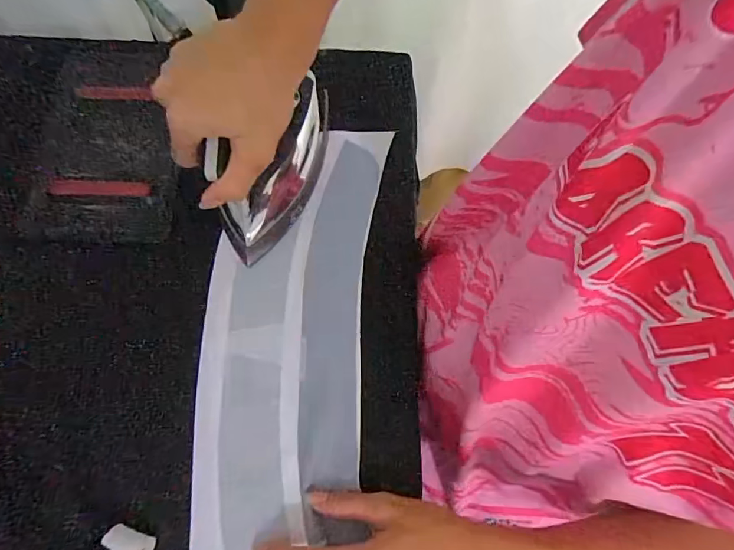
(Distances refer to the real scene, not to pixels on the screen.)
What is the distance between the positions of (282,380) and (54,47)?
45.4cm

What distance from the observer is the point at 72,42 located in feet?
1.663

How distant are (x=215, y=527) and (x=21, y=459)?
185 mm

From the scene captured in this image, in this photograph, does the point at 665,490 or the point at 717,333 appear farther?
the point at 665,490

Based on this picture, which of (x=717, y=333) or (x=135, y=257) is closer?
(x=717, y=333)

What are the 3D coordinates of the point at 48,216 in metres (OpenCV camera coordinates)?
(-0.310, -0.057, 0.430)

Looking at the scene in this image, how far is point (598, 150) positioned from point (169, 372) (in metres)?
0.408

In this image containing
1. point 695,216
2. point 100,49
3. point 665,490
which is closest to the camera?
point 695,216

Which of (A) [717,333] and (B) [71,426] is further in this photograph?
(B) [71,426]

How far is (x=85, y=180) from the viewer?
439mm

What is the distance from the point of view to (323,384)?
0.372 metres

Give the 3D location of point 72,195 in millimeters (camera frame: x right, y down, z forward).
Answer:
(-289, -78, 434)

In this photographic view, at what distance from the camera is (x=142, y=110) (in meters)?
0.468

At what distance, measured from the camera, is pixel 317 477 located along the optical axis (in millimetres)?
349

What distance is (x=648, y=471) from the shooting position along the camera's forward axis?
26.6 cm

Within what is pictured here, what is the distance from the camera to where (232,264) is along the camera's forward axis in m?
0.409

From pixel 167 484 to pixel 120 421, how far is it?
0.241ft

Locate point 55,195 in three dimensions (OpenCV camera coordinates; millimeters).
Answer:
(-304, -78, 433)

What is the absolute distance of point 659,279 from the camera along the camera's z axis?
0.574ft

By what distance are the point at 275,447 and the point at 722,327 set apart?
0.310m

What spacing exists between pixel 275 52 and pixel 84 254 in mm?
281

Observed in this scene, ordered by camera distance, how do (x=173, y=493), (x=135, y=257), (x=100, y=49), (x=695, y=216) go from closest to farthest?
(x=695, y=216) < (x=173, y=493) < (x=135, y=257) < (x=100, y=49)

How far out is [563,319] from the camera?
218 mm
